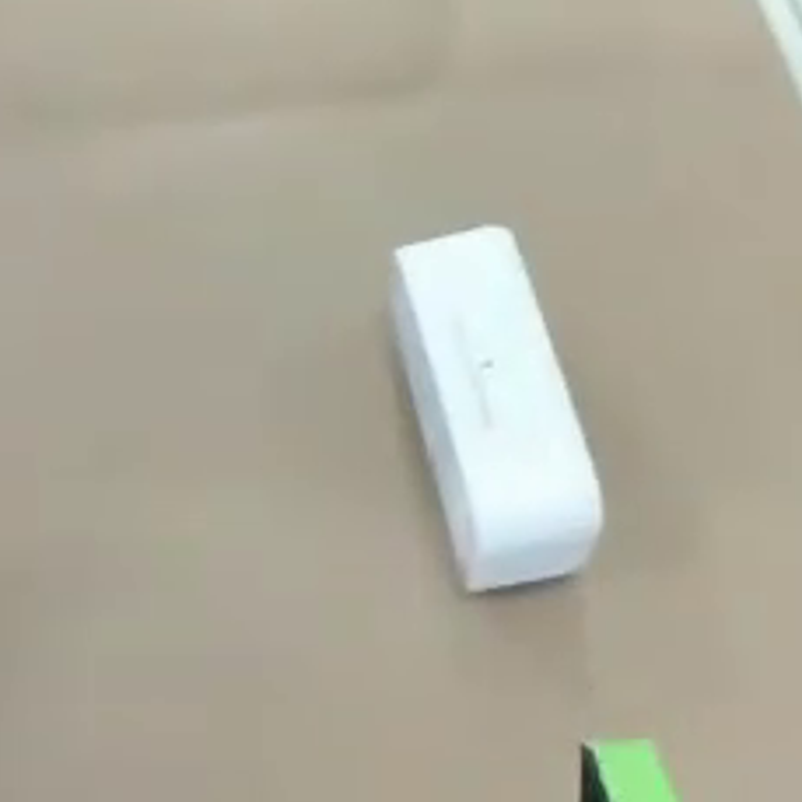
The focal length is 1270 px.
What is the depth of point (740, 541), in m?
0.50
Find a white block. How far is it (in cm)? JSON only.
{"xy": [523, 502], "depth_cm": 44.3}
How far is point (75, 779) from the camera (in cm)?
48.0
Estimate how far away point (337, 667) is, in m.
0.49
